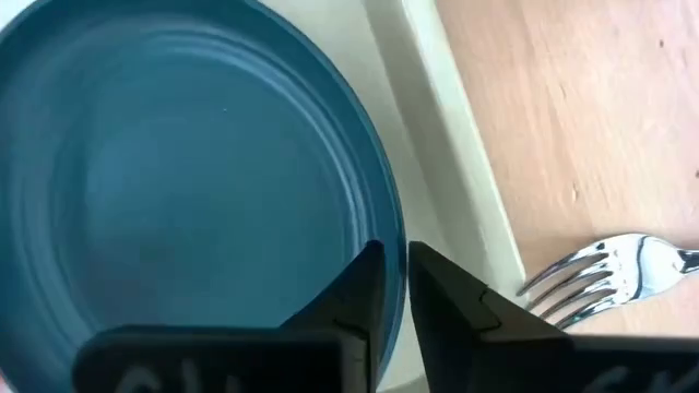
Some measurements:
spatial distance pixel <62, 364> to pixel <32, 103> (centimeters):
11.7
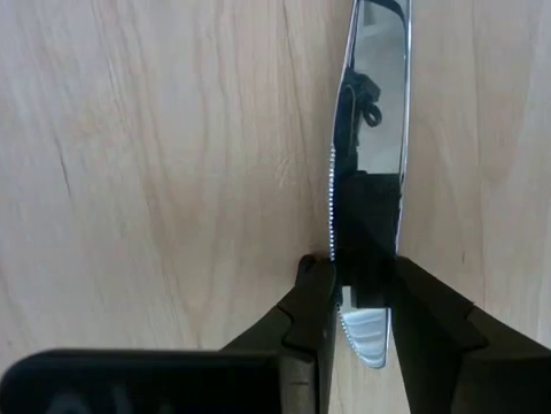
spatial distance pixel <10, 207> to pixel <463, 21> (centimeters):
12.7
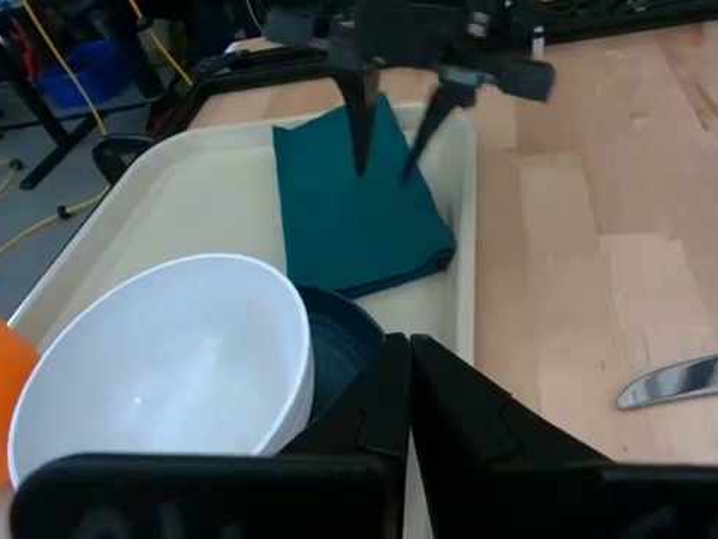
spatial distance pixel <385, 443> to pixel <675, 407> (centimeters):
24.5
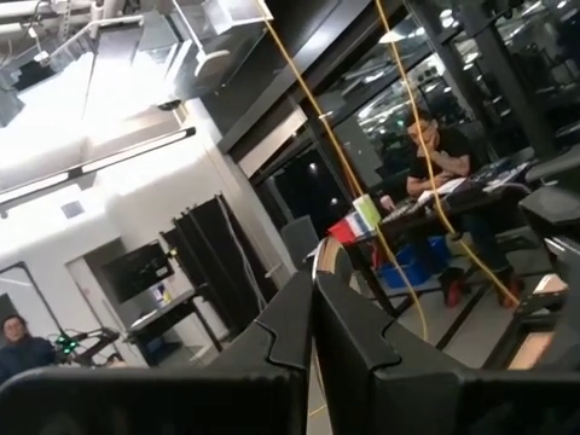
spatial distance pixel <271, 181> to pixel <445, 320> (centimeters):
272.7
